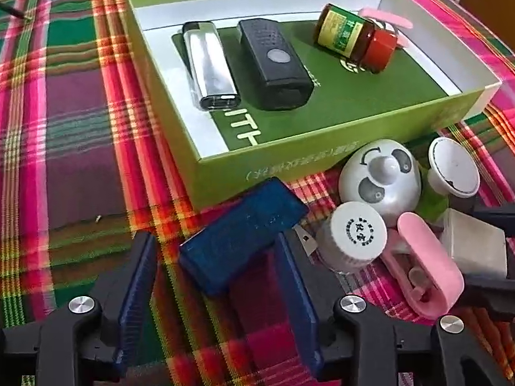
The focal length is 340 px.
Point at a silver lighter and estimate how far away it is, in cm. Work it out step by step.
Position in the image: (208, 67)
Endpoints: (188, 70), (227, 62)
Span in the image = √((227 - 188)² + (70 - 62)²) = 40 px
True span ≈ 2.2 cm
Depth = focal length × true span / span in the image = 340 × 2.2 / 40 = 18.7 cm
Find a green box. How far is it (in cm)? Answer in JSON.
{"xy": [325, 139], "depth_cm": 13.6}
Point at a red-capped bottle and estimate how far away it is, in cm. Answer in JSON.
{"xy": [358, 37], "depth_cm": 20.0}
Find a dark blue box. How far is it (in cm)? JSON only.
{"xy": [242, 234], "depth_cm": 12.6}
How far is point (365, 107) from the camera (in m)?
0.19
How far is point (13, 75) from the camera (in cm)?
19.3
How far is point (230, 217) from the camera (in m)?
0.13
